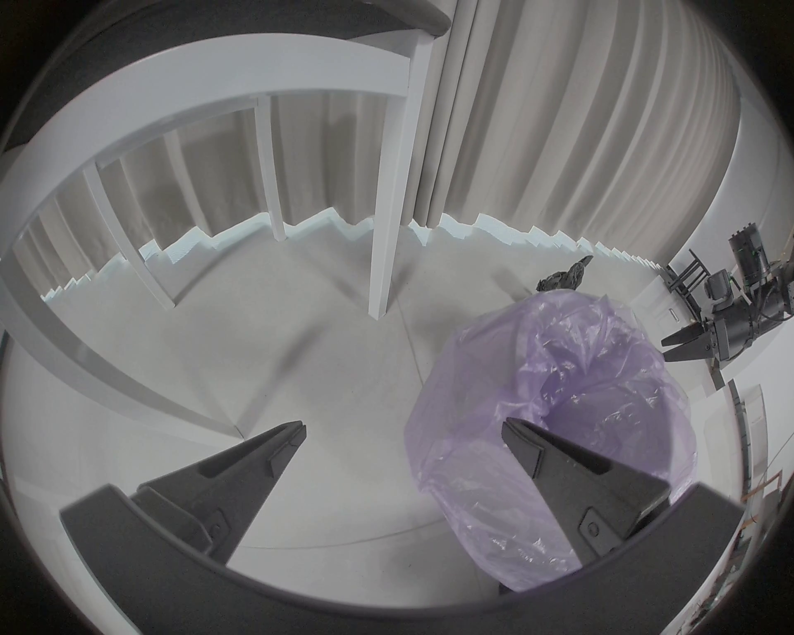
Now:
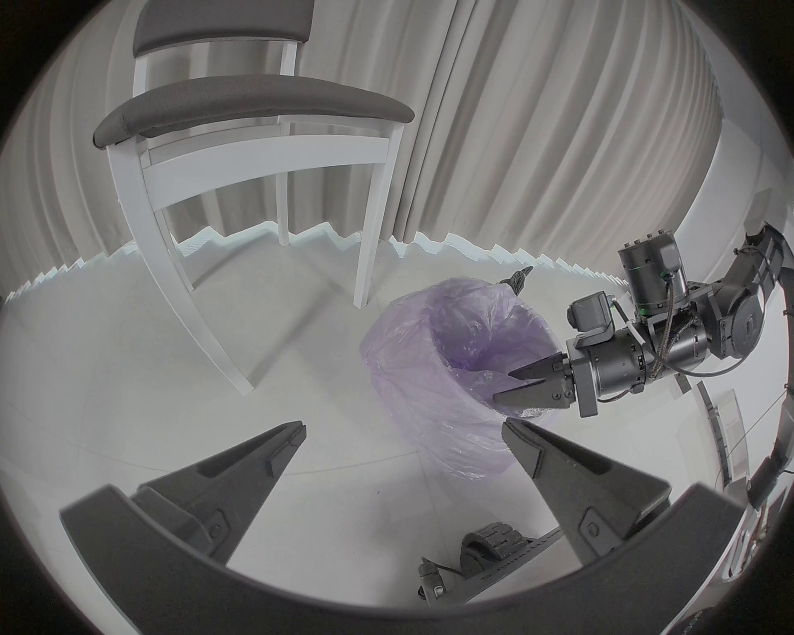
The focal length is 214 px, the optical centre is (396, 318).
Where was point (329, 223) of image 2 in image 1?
[334, 208]
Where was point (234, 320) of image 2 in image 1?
[219, 343]
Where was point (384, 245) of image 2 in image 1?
[403, 232]
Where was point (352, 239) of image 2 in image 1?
[364, 226]
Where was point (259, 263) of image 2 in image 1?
[250, 265]
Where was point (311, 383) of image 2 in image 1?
[318, 431]
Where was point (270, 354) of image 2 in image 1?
[263, 390]
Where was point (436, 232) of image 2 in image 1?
[465, 212]
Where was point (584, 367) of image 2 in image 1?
moved
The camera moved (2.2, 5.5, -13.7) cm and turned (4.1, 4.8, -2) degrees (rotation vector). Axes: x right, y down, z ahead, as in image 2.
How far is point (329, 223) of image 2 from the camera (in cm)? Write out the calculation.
Match in image 1: (334, 208)
Lens distortion: too large to triangulate
Depth by eye ≈ 74.7 cm
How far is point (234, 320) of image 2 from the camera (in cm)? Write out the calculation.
Match in image 1: (219, 343)
Lens distortion: too large to triangulate
Depth by eye ≈ 44.4 cm
